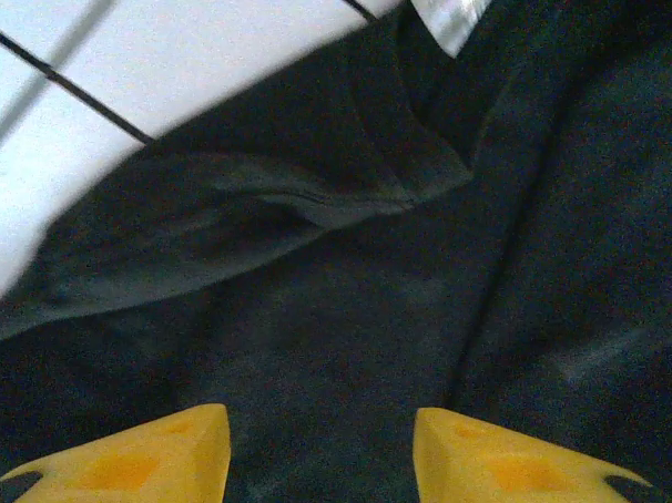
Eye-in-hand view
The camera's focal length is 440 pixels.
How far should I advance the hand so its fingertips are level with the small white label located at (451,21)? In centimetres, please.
about 15.3 cm

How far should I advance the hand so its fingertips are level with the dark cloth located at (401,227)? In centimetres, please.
about 10.1 cm

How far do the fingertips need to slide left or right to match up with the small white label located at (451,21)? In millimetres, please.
right by 58 mm

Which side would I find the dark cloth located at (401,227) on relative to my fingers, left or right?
right

